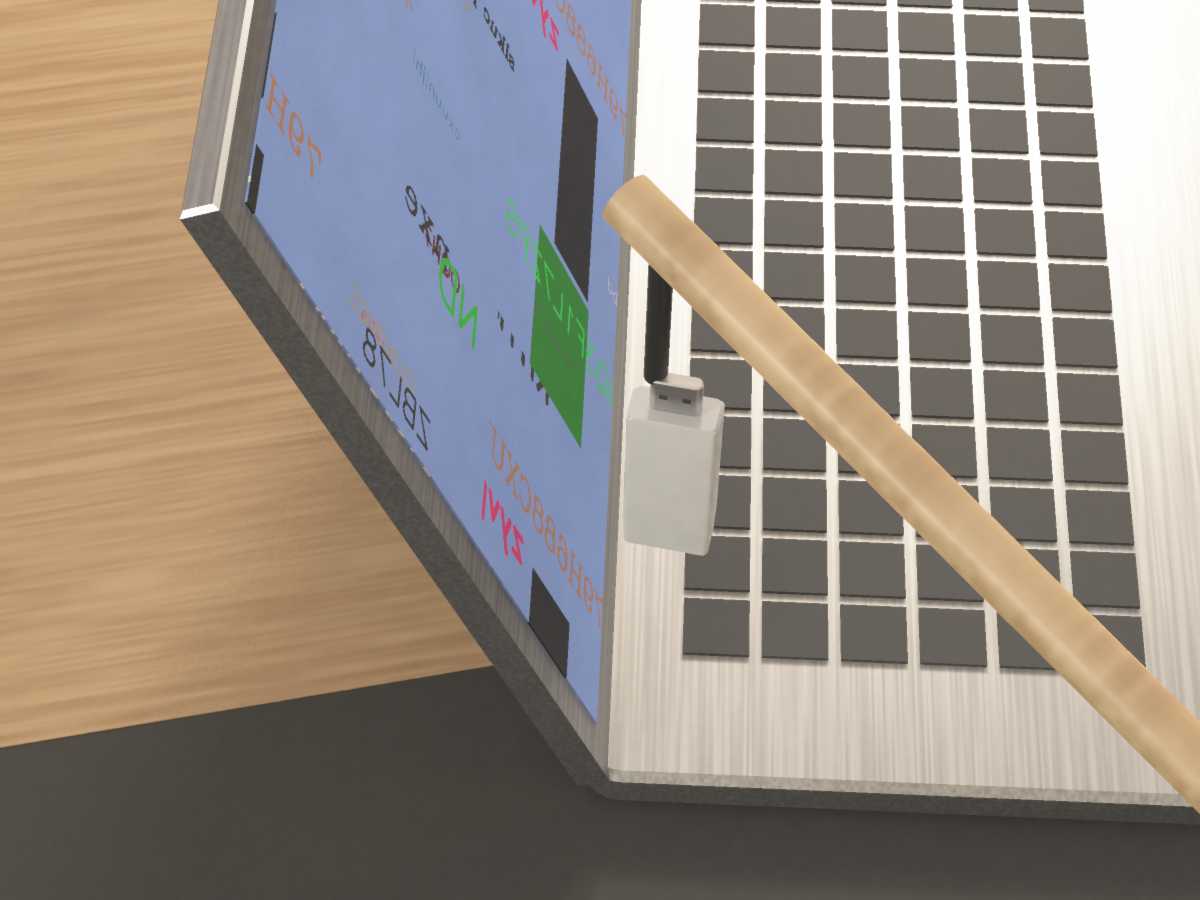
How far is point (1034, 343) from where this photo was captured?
74.5cm

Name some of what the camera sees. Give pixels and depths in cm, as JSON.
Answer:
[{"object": "laptop", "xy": [881, 228], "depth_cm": 76.9}]

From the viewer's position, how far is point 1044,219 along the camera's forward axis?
773mm

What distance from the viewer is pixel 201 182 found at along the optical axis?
520mm

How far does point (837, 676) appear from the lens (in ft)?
2.235

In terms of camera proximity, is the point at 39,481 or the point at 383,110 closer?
the point at 383,110

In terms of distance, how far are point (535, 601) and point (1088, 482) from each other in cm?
16.2

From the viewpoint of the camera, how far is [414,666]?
695 mm

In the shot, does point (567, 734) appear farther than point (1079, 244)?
No

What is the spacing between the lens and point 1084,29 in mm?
818

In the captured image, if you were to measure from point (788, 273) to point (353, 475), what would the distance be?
0.128 m

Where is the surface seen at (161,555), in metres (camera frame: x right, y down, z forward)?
(-0.110, 0.026, 0.715)

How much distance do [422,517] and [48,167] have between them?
0.258 m

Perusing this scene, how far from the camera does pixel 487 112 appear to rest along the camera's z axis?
26.34 inches

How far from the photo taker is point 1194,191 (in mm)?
781

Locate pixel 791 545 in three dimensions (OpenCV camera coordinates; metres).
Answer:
(0.047, 0.024, 0.704)

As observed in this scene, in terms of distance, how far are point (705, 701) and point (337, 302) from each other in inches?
6.53

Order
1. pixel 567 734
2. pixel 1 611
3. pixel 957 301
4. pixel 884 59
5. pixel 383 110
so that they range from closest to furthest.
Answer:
pixel 383 110 < pixel 567 734 < pixel 1 611 < pixel 957 301 < pixel 884 59
